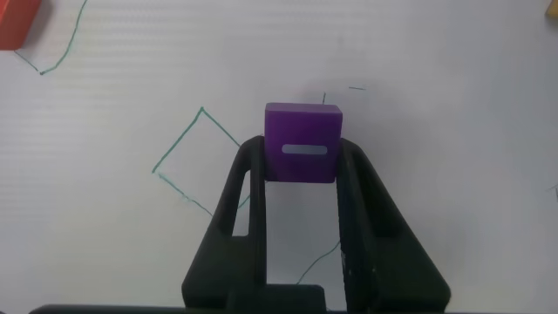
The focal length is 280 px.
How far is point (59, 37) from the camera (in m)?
0.125
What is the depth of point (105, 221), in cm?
16.3
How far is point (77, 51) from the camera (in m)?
0.128
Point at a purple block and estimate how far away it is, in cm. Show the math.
Position in the image: (302, 125)
Endpoints: (301, 181), (304, 103)
Span in pixels = √((304 - 301)² + (181 - 103)²) = 78 px
Actual span ≈ 3.2 cm
Depth = focal length · actual span / span in pixels = 280 · 3.2 / 78 = 11.5 cm
